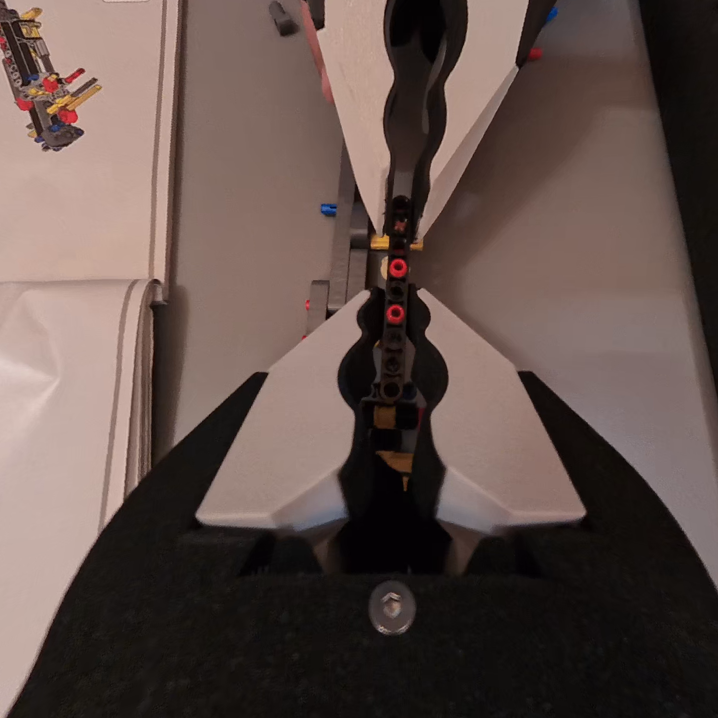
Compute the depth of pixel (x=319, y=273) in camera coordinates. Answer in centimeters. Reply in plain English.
Relative to the camera, pixel (x=319, y=273) sits at a depth of 18.0 centimeters.
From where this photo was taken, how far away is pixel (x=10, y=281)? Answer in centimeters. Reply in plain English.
Pixel (x=10, y=281) is at a depth of 18.0 centimeters.
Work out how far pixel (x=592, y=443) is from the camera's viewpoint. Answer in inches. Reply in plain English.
The camera is separated from pixel (x=592, y=443) by 2.9 inches.
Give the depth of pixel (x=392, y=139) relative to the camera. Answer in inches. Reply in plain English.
Looking through the camera, pixel (x=392, y=139) is about 7.6 inches away.
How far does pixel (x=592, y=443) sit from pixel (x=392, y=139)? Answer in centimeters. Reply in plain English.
Pixel (x=592, y=443) lies at a distance from pixel (x=392, y=139) of about 17.8 centimeters.
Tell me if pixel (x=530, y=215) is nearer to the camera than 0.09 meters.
no
